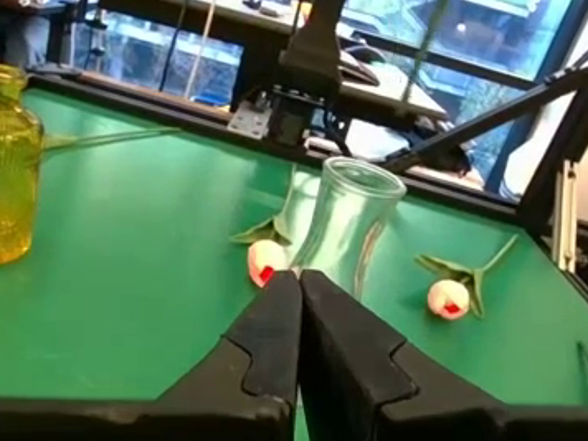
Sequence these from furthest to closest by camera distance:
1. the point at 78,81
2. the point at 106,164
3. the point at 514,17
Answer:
the point at 514,17 → the point at 78,81 → the point at 106,164

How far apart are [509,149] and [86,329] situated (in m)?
3.214

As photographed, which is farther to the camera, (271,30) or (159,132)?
(271,30)

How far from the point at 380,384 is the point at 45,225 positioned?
432 millimetres

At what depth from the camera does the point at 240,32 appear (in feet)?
3.803

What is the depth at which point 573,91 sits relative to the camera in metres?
0.732

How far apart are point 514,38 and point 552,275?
308.3 centimetres

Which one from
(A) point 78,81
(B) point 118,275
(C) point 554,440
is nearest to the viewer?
(C) point 554,440

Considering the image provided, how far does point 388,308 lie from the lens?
1.628ft

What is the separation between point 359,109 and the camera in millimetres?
1125

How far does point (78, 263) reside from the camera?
1.321ft

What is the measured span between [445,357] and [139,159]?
0.393 m

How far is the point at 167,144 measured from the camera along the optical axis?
0.693 metres

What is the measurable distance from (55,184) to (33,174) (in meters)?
0.146

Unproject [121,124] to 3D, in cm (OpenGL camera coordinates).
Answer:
(-23.7, 13.1, -71.2)

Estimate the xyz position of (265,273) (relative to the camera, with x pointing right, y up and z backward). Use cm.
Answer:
(-2.5, -4.4, -45.0)

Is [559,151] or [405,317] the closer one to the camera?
[405,317]

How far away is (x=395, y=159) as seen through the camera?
79.2 centimetres

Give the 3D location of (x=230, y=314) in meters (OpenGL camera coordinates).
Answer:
(-0.049, -0.071, -0.407)

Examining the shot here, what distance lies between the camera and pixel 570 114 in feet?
2.398

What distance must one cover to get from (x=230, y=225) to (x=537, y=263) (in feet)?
1.357

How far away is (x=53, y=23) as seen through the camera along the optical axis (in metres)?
2.268

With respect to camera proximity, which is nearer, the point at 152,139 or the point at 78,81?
the point at 152,139
